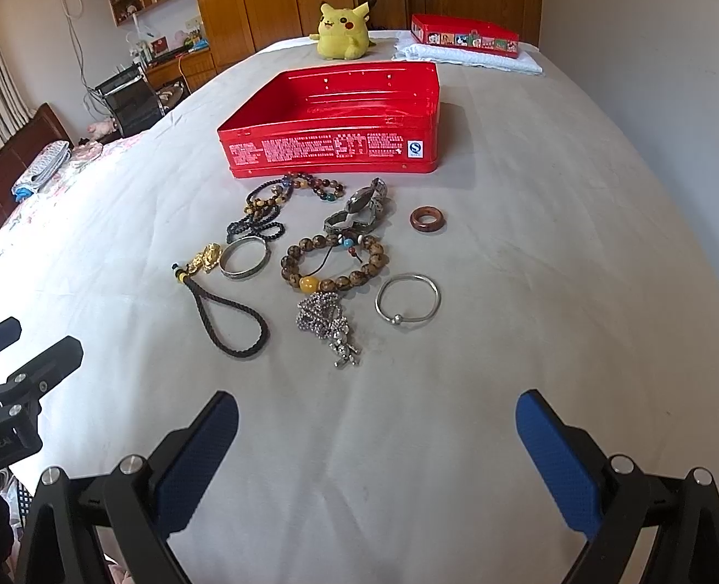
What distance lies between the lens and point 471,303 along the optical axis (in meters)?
0.238

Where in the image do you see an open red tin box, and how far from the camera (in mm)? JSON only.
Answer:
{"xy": [333, 147], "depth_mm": 332}

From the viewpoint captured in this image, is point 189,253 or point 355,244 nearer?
point 355,244

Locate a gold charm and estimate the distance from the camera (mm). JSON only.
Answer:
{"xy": [228, 315], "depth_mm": 255}

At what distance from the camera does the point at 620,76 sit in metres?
0.903

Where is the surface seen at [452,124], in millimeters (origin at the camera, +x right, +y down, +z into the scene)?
(124, -231, 409)

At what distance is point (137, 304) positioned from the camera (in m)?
0.276

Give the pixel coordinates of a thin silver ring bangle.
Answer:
(407, 302)

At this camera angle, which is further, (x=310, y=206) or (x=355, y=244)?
(x=310, y=206)

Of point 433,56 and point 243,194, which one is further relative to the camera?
point 433,56

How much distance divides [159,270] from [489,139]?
16.40 inches

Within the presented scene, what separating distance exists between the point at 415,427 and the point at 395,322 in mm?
76

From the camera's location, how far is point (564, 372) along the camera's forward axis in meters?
0.195

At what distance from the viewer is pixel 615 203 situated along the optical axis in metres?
0.295

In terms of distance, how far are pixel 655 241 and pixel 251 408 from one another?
0.416 meters

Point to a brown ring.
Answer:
[427,219]

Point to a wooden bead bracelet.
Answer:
(333,269)

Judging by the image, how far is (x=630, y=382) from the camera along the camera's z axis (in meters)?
0.180

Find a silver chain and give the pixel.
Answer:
(330, 326)

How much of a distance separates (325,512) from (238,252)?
23.2 centimetres

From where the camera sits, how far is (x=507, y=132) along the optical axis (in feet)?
1.285

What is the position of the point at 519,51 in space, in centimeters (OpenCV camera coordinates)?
(40.9, -64.1, 64.6)

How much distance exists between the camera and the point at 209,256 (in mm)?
296
